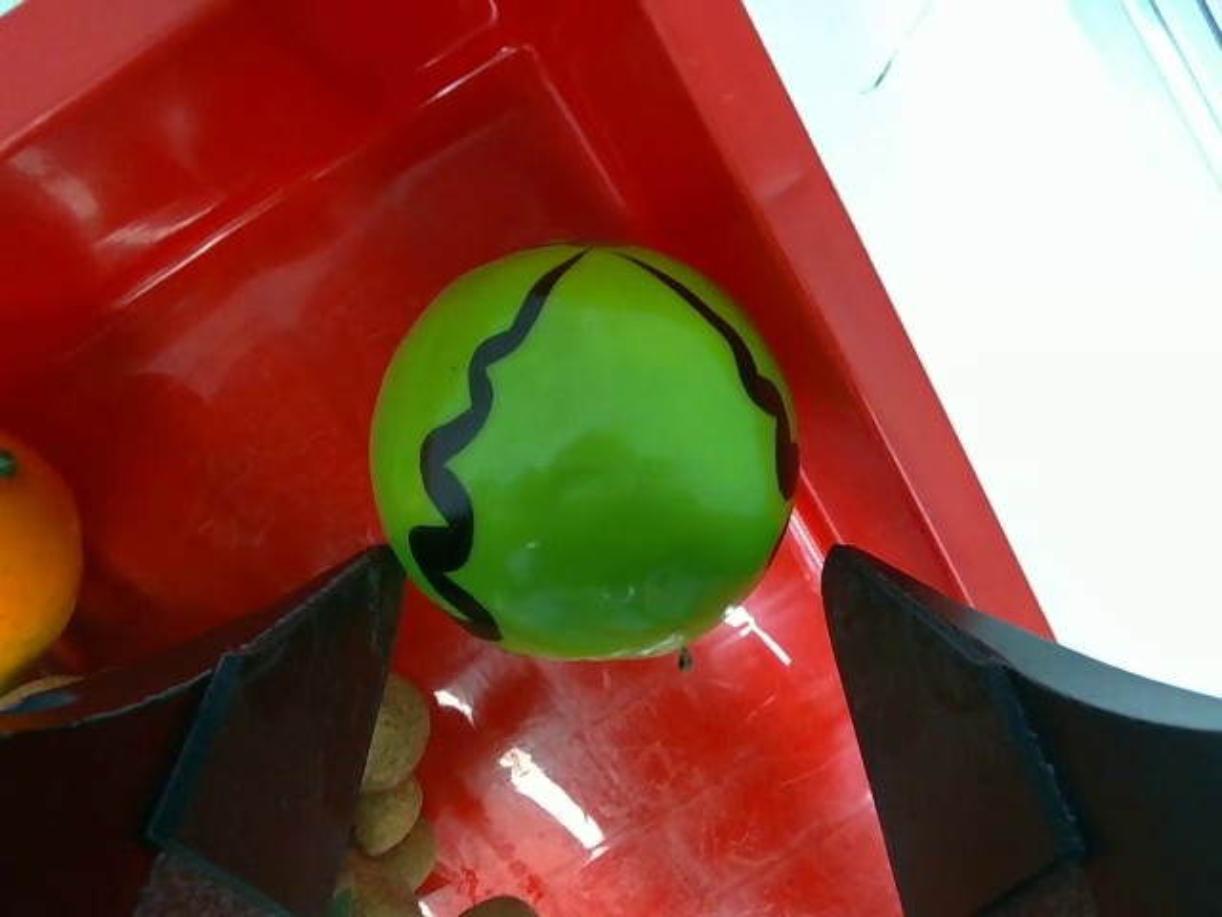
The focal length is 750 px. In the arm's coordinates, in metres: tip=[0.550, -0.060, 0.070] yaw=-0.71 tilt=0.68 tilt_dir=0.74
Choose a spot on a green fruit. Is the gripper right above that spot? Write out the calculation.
Green fruit: at (583, 447)
Spot straight below the gripper: (609, 564)
Offset right in the image: about -0.006 m
Offset up in the image: about 0.029 m
Image right, in the arm's axes = (cos(yaw), sin(yaw)) = (cos(-0.71), sin(-0.71)) = (0.758, -0.652)
Image up, in the arm's axes = (-sin(yaw), cos(yaw)) = (0.652, 0.758)
Move = offset right * image right + offset up * image up = -0.006 * (0.758, -0.652) + 0.029 * (0.652, 0.758) = (0.014, 0.026) m
Goal = tip + move = (0.550, -0.060) + (0.014, 0.026) = (0.564, -0.034) m
Distance to move = sqrt(0.014^2 + 0.026^2) = 0.030 m
Lined up (within 0.02 m)? 0.030 >= 0.02, so no
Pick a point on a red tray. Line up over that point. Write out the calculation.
Red tray: at (243, 186)
Spot straight below the gripper: (609, 564)
Offset right in the image: about -0.076 m
Offset up in the image: about 0.078 m
Image right, in the arm's axes = (cos(yaw), sin(yaw)) = (cos(-0.71), sin(-0.71)) = (0.758, -0.652)
Image up, in the arm's axes = (-sin(yaw), cos(yaw)) = (0.652, 0.758)
Move = offset right * image right + offset up * image up = -0.076 * (0.758, -0.652) + 0.078 * (0.652, 0.758) = (-0.007, 0.109) m
Goal = tip + move = (0.550, -0.060) + (-0.007, 0.109) = (0.543, 0.049) m
Distance to move = sqrt((-0.007)^2 + 0.109^2) = 0.109 m
Lined up to begin with (within 0.02 m)? 0.109 >= 0.02, so no
